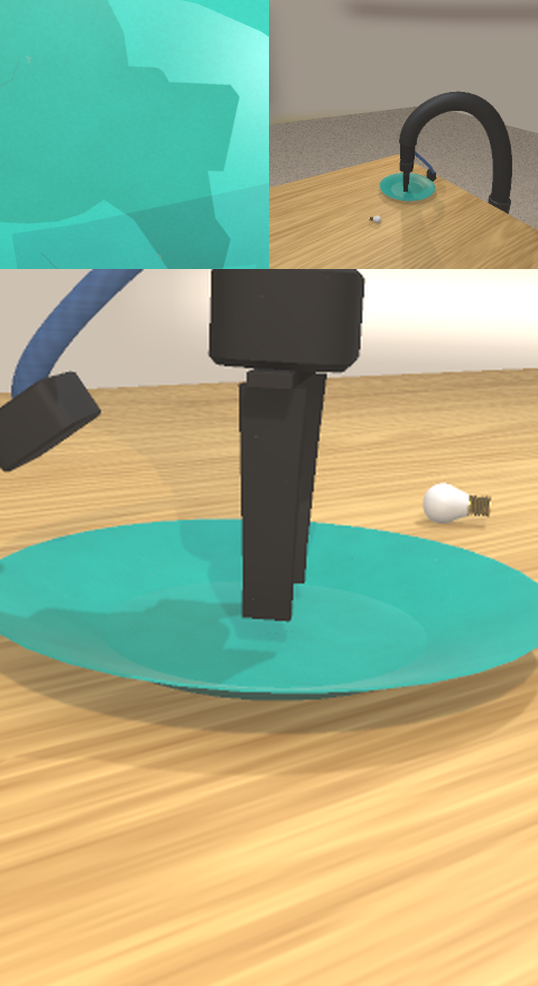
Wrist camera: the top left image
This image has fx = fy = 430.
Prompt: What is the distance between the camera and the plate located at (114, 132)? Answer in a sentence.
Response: The depth is 3.5 inches.

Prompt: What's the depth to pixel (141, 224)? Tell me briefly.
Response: 4.2 inches.

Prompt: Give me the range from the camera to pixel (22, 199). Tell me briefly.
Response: Approximately 4.0 inches.

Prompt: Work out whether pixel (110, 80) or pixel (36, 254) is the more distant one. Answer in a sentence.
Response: Pixel (36, 254) is deeper.

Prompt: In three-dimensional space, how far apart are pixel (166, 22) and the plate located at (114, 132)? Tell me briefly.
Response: 1.0 inches

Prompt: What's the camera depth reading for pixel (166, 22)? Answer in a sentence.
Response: The depth is 3.0 inches.

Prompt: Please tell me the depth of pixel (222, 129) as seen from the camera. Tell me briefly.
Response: About 3.5 inches from the camera.

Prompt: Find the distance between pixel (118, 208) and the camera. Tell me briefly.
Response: Roughly 4.0 inches.

